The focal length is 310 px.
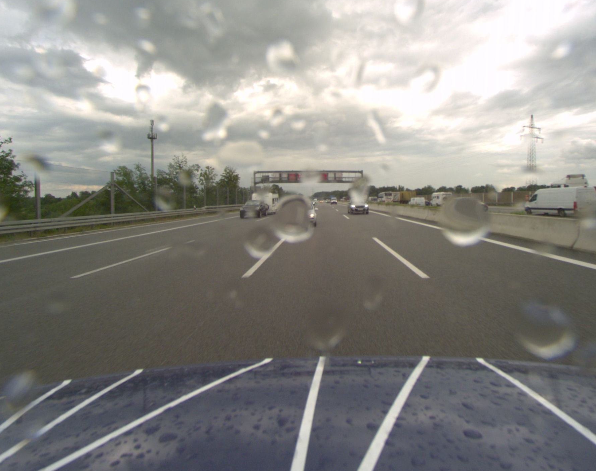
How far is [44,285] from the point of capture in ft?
23.3

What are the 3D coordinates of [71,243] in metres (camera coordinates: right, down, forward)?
(-10.07, 0.28, 14.79)

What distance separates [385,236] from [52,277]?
10661mm

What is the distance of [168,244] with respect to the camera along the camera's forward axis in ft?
42.7

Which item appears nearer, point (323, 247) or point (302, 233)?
point (323, 247)

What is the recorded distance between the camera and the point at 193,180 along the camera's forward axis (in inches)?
3013

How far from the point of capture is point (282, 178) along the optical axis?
7194 centimetres

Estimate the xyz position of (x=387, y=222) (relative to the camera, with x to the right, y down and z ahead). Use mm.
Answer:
(5968, -912, 19773)

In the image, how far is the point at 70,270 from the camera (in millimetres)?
8785

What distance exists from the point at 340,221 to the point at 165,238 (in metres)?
11.5

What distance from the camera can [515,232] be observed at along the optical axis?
33.8 ft

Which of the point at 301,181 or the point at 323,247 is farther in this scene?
the point at 301,181

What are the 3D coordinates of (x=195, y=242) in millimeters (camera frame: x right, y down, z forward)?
(-4157, 241, 13186)

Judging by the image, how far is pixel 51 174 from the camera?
18602mm

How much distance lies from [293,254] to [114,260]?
5394 millimetres

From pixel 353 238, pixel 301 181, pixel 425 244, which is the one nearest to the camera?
pixel 425 244

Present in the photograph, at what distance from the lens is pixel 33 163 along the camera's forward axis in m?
17.7

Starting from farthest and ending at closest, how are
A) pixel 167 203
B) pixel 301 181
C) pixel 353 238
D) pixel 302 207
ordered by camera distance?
pixel 301 181, pixel 167 203, pixel 302 207, pixel 353 238

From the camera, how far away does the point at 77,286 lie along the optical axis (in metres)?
6.97

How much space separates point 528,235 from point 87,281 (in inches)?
492

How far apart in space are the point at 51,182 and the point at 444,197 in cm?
6012

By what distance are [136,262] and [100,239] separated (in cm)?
839

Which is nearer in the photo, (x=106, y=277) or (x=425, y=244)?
(x=106, y=277)
